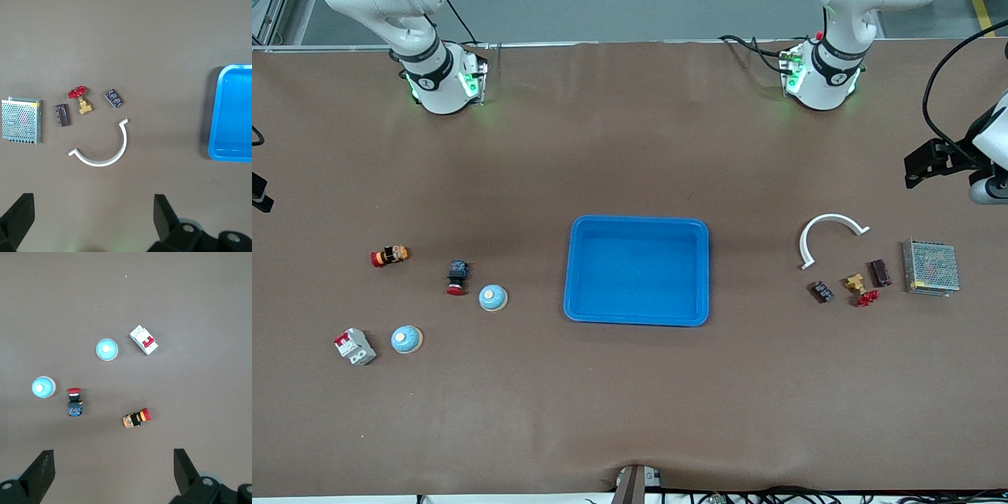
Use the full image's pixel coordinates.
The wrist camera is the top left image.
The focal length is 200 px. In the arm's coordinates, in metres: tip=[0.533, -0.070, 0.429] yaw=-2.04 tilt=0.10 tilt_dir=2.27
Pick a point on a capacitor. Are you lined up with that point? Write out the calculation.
Capacitor: at (62, 115)
Spot straight below the gripper: (108, 123)
Offset right in the picture ~ -0.129 m
Offset up in the picture ~ 0.028 m
Picture right, in the arm's axes = (cos(yaw), sin(yaw)) = (cos(-2.04), sin(-2.04)) = (-0.452, -0.892)
Picture up, in the arm's axes = (-sin(yaw), cos(yaw)) = (0.892, -0.452)
Move = offset right * picture right + offset up * picture up = -0.129 * (-0.452, -0.892) + 0.028 * (0.892, -0.452) = (0.083, 0.102) m
Target = tip + move = (0.533, -0.070) + (0.083, 0.102) = (0.616, 0.032) m
Length of the move = sqrt(0.083**2 + 0.102**2) = 0.132 m
Lined up (within 0.02 m)? 0.132 >= 0.02, so no
